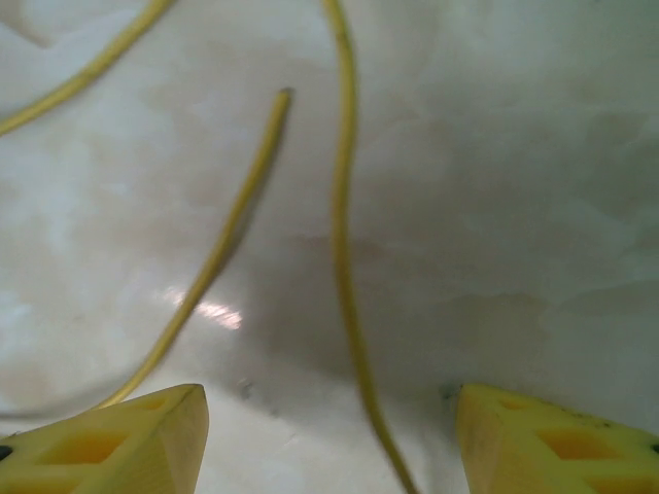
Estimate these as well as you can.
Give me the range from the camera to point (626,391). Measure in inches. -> 3.4
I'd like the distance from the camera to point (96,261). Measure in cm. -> 11.0
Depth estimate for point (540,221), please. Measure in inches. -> 3.3
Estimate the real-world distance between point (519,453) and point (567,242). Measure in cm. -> 4.4
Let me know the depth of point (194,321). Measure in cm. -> 10.7
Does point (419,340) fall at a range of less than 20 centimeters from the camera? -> yes
